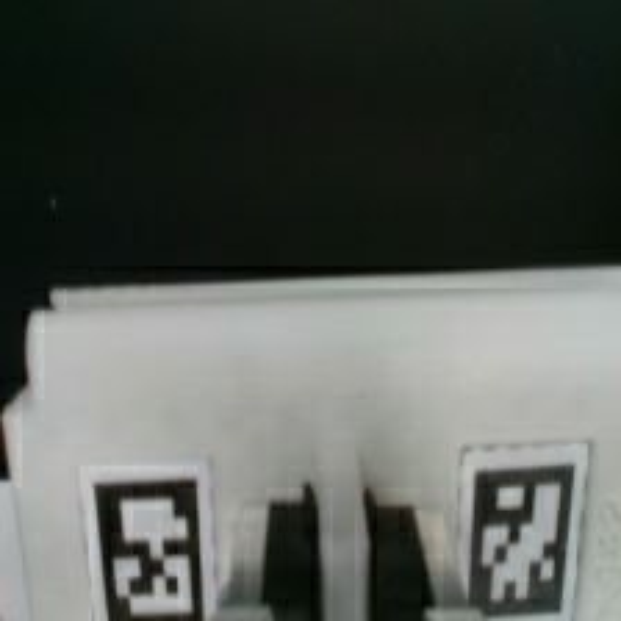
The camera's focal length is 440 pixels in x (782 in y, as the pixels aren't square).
Need depth of pixel (433, 79) from the camera. Answer in inches. Roughly is fine.
Answer: 5 inches
Need depth of pixel (522, 248) from the camera. Answer in inches. Roughly is fine.
Answer: 6 inches
Need depth of pixel (20, 314) from the camera. Answer in inches. Roughly is fine.
Answer: 7 inches
Need depth of pixel (298, 250) from the camera. Answer in inches. Roughly is fine.
Answer: 6 inches
Need depth of pixel (198, 109) from the camera. Answer in inches. Roughly is fine.
Answer: 6 inches
Need depth of pixel (589, 228) from the camera. Answer in inches. Roughly is fine.
Answer: 5 inches
From this vantage point, how far off is pixel (92, 140), in inches? Roughly is fine.
Answer: 6 inches
What's the 3D distance pixel (589, 228) to pixel (298, 250), in inches? Roughly is fine.
Answer: 4 inches
